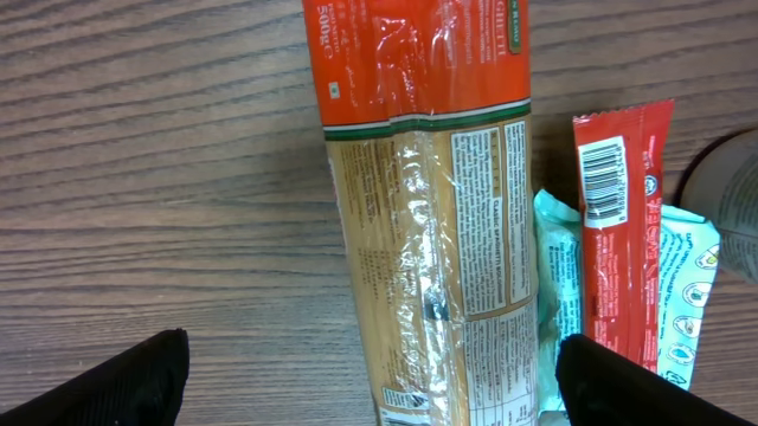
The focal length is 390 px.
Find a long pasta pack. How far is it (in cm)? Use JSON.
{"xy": [419, 60], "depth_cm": 12.6}
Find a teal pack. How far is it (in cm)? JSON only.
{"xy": [688, 231], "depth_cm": 15.2}
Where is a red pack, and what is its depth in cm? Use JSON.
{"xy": [620, 136], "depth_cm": 13.1}
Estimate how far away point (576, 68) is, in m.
0.164
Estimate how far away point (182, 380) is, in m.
0.094
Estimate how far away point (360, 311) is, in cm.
17.2
